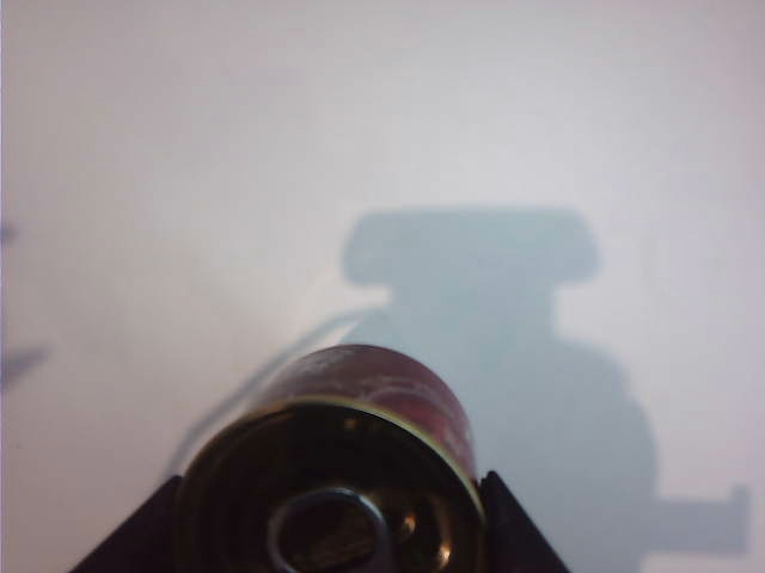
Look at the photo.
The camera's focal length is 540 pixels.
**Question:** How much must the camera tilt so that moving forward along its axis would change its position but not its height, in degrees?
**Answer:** 80 degrees.

